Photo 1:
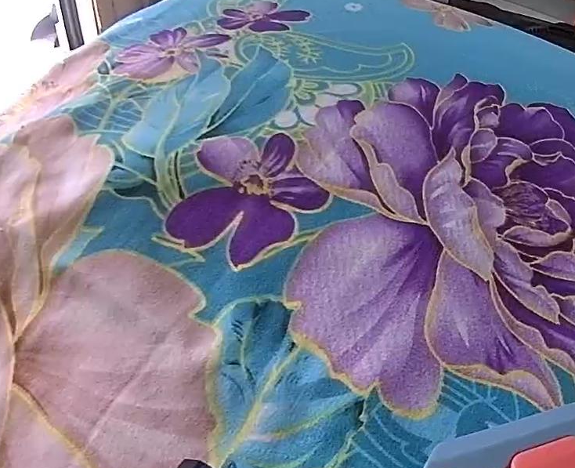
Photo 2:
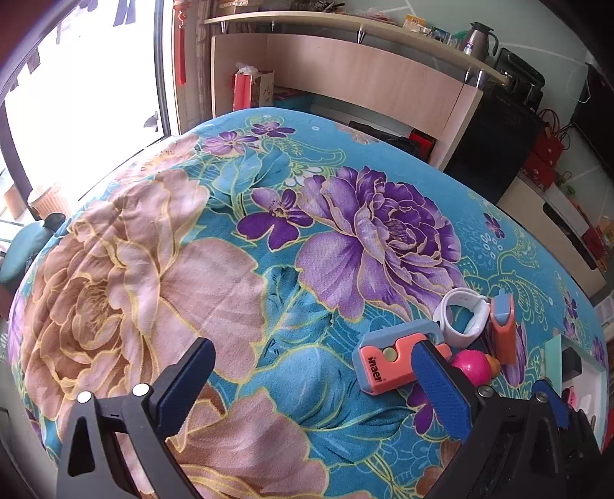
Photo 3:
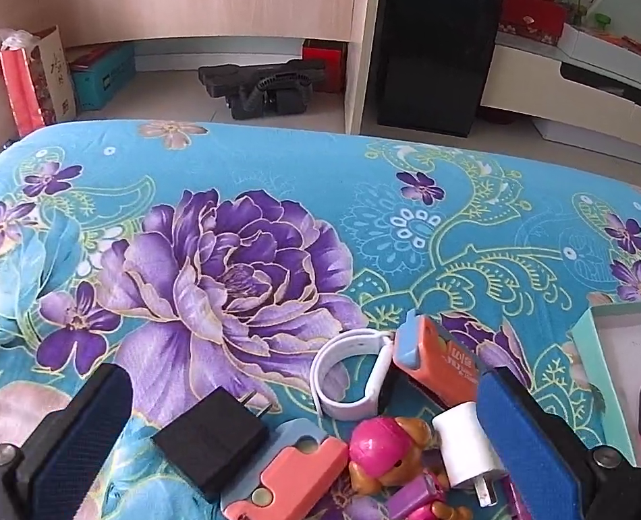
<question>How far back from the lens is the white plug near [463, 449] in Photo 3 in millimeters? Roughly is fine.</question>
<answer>around 192 millimetres</answer>
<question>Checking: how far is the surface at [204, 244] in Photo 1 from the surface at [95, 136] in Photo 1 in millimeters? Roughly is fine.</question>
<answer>around 101 millimetres</answer>
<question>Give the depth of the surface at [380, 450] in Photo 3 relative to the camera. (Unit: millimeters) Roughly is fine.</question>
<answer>around 188 millimetres</answer>
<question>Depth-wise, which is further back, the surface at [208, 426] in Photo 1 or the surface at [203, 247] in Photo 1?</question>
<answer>the surface at [203, 247] in Photo 1</answer>
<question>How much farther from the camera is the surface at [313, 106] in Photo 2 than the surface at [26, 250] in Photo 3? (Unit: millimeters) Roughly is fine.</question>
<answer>1108 millimetres</answer>
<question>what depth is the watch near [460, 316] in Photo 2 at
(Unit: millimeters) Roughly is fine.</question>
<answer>around 187 millimetres</answer>
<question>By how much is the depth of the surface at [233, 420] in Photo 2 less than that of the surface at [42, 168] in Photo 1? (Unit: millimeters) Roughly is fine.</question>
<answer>102 millimetres</answer>
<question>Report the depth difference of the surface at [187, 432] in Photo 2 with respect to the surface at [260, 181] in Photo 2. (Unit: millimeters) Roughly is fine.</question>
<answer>around -125 millimetres</answer>
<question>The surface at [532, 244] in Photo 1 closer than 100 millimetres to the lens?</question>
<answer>nope</answer>
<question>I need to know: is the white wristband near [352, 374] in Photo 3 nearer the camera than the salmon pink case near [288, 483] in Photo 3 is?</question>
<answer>nope</answer>
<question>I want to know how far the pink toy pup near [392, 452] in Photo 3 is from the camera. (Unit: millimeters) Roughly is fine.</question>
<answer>around 187 millimetres</answer>
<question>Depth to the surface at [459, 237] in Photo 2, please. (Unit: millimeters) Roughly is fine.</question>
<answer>around 244 millimetres</answer>
